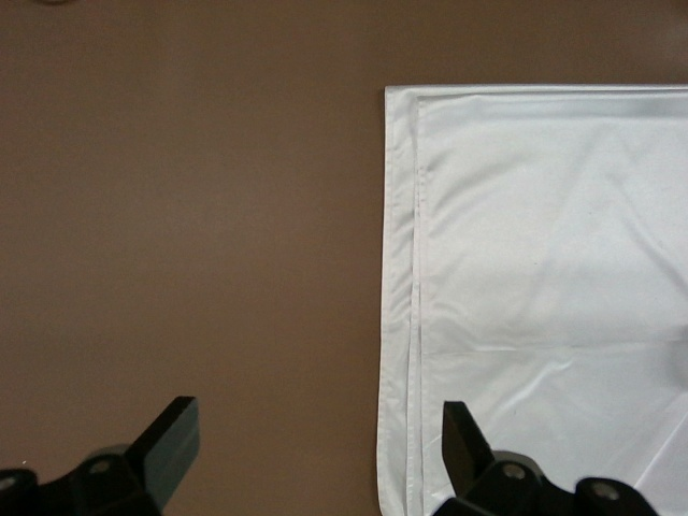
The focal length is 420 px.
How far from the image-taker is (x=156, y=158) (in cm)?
58.1

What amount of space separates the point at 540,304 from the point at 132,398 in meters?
0.598

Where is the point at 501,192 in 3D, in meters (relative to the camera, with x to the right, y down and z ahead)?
(0.213, -0.096, 0.574)

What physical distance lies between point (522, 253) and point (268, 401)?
0.417m

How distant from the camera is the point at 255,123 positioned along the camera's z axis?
0.577 meters

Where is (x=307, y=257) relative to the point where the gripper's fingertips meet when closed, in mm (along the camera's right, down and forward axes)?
(-45, -70, 421)

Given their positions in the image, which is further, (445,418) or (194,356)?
(194,356)

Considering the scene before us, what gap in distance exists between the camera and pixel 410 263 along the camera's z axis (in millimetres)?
581

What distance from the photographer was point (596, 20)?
0.561m

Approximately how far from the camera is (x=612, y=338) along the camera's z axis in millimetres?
583

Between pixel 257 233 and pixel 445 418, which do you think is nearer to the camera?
pixel 445 418

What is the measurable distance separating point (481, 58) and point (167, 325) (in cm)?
57.5

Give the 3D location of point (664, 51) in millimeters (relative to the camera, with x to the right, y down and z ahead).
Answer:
(430, -286, 560)

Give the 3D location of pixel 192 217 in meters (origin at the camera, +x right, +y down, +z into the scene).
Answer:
(-0.217, -0.063, 0.585)

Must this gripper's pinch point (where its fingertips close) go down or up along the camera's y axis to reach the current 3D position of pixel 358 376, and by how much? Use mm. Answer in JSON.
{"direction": "down", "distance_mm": 100}

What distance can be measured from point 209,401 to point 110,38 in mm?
529

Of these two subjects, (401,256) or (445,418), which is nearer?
(445,418)

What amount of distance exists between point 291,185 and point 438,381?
34.4 centimetres

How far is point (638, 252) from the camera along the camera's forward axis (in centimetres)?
57.6

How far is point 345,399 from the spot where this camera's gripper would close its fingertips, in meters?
0.451

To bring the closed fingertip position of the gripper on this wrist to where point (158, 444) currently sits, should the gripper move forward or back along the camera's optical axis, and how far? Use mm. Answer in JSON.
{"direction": "back", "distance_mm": 45}

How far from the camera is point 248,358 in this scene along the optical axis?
1.948 ft

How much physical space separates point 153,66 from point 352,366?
19.84 inches

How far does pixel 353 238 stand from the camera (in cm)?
58.3

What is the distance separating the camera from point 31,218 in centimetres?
58.8
